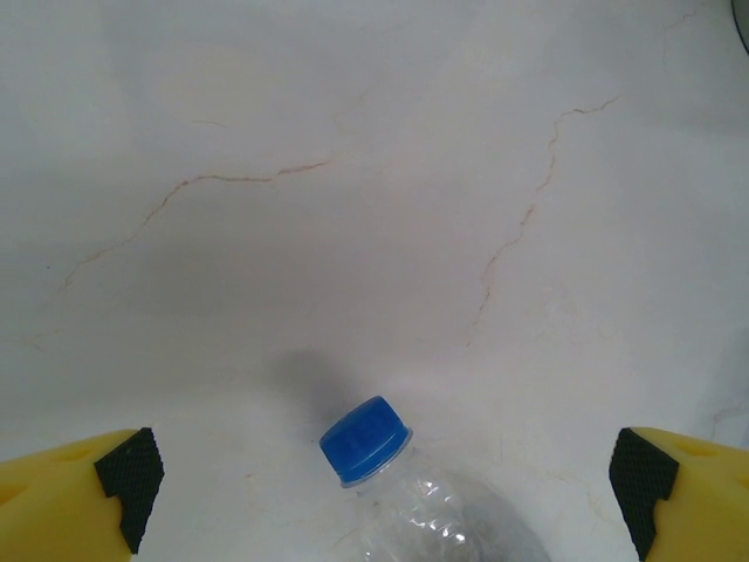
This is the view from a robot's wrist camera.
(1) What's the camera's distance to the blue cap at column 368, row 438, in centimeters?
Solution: 15.9 cm
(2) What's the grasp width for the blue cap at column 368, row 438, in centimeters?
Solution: 2.9 cm
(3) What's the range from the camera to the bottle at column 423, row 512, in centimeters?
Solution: 19.7 cm
